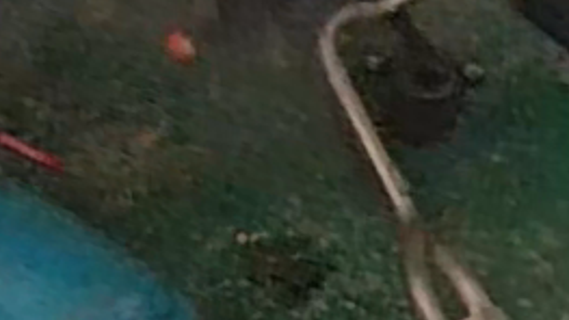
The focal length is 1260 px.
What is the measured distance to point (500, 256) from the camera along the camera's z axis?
1014 millimetres

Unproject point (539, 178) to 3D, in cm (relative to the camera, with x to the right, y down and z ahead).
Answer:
(21.9, 1.6, 107.9)

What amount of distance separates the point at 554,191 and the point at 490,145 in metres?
0.068

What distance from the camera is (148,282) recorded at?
958mm

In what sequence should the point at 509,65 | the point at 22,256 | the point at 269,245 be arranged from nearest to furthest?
1. the point at 22,256
2. the point at 269,245
3. the point at 509,65

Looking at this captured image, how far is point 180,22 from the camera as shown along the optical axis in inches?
45.25

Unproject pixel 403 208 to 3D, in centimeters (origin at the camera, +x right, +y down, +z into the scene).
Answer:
(9.5, 3.9, 100.5)

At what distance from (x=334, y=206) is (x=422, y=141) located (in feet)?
0.306

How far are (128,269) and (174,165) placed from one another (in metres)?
0.171

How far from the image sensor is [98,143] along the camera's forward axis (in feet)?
3.666

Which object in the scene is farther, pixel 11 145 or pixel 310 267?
pixel 11 145

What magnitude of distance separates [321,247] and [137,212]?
6.01 inches

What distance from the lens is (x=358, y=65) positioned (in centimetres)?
107.7

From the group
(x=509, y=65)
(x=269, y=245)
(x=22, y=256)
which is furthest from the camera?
(x=509, y=65)

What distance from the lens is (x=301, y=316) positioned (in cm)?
97.5

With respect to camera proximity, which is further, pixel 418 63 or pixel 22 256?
pixel 418 63

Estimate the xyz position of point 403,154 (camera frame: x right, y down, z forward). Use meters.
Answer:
(0.099, -0.004, 1.052)

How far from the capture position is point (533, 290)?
1001 mm

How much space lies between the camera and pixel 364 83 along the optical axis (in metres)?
1.075

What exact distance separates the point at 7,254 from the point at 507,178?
425 mm

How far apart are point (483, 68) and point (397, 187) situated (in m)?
0.177

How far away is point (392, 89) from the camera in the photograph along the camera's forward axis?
3.557 ft

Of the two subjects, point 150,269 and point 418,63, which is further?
point 418,63
